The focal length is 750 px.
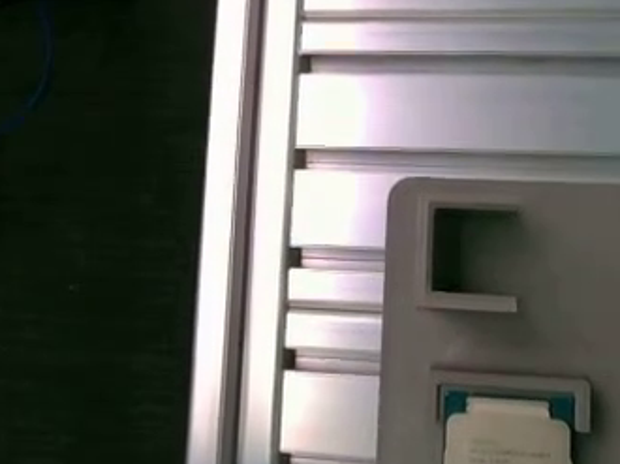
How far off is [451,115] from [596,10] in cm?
7.2

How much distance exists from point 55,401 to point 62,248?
0.246 metres

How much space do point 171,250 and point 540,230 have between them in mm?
1000

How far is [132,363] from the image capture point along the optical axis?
1244 millimetres

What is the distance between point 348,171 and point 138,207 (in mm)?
989

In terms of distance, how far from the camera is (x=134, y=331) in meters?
1.243

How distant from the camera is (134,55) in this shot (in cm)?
124.4

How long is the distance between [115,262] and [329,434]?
3.298 ft

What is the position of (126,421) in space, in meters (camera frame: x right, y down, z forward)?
(-0.292, 0.301, 1.247)

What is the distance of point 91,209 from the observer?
125.4cm

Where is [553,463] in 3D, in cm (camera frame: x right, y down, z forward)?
(8.6, 8.1, 26.6)

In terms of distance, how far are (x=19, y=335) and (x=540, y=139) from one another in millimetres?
1154

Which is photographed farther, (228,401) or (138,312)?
(138,312)

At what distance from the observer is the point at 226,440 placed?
0.303 metres

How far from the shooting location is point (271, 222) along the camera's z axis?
296mm

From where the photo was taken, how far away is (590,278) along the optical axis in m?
0.282

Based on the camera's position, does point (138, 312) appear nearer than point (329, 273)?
No

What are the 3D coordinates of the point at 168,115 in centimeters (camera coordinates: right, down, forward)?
(-23.3, -19.4, 123.4)

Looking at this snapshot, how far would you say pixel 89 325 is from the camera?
1.255 meters

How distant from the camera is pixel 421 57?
0.956ft

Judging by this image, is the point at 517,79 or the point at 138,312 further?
the point at 138,312
